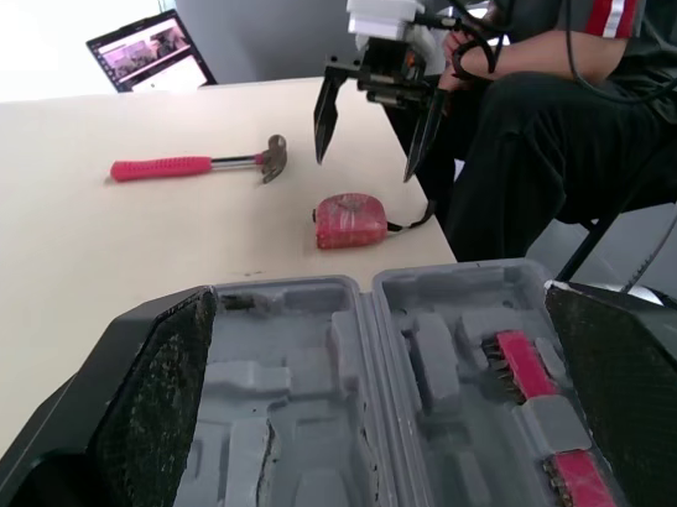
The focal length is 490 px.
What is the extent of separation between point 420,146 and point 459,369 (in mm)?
183

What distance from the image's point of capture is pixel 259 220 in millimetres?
436

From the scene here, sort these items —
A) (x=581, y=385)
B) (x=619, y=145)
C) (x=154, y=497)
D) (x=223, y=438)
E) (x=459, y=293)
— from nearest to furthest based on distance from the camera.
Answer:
1. (x=154, y=497)
2. (x=581, y=385)
3. (x=223, y=438)
4. (x=459, y=293)
5. (x=619, y=145)

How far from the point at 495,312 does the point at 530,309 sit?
0.03 metres

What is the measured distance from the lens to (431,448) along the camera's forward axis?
0.24 meters

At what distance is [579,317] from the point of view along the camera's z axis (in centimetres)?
9.0

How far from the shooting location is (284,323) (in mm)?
311

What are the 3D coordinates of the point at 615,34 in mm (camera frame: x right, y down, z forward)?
(452, -358, 780)

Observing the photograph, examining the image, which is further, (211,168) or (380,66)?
(211,168)

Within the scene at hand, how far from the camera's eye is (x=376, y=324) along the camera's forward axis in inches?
11.17

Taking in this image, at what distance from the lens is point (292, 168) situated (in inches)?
19.92

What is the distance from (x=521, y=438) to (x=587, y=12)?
805mm

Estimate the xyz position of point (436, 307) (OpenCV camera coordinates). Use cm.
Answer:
(6.4, 3.5, 31.6)

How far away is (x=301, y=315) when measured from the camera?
1.035 feet

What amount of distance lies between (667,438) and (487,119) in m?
0.83

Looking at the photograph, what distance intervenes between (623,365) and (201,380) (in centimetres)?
7.3

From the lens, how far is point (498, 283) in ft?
1.05

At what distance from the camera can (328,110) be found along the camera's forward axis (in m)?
0.40

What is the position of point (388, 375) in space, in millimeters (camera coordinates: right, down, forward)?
(26, 64, 255)

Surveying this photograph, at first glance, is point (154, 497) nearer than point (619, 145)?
Yes

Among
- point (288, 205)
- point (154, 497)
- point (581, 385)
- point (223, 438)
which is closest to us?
point (154, 497)

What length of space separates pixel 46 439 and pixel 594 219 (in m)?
1.05

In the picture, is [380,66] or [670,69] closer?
[380,66]
